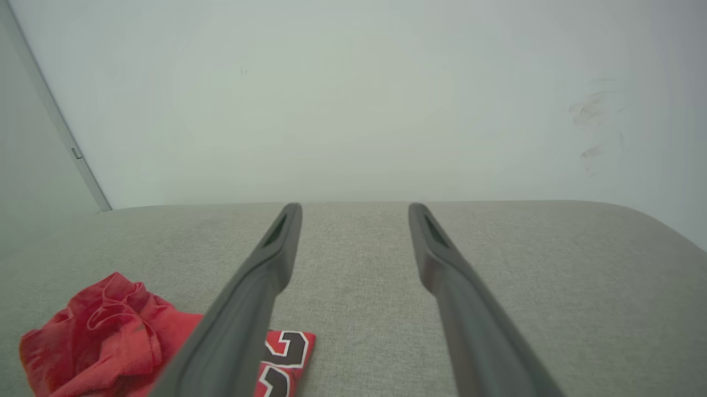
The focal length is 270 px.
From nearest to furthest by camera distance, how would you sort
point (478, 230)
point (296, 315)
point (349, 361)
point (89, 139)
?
point (349, 361) → point (296, 315) → point (478, 230) → point (89, 139)

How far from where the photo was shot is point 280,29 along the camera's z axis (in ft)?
1.895

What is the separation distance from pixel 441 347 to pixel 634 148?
25.43 inches

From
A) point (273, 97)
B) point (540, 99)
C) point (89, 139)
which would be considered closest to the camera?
point (540, 99)

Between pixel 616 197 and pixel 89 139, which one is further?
pixel 89 139

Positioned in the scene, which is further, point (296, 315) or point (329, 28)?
point (329, 28)

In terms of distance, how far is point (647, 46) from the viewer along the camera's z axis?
1.506 ft

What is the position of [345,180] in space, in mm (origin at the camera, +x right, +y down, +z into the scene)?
(-15, -39, 691)

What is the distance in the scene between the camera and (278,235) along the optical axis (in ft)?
0.297

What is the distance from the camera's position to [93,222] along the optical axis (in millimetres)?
547

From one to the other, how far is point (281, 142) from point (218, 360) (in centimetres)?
67.1

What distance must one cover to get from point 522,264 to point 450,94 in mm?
396

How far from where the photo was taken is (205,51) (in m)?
0.630

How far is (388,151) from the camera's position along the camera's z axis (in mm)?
639

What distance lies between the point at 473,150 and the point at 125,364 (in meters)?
0.639

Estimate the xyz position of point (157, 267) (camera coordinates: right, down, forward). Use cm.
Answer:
(-26.0, 9.7, 35.6)

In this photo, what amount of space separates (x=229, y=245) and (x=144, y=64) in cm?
61.3

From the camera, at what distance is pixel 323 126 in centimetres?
64.6

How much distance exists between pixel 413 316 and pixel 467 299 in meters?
0.197

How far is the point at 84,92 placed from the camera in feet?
2.450

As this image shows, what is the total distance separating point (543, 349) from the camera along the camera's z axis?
0.679 feet

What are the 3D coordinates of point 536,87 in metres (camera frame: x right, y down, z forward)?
(0.367, -0.214, 0.525)

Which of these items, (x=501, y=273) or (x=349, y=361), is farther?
(x=501, y=273)
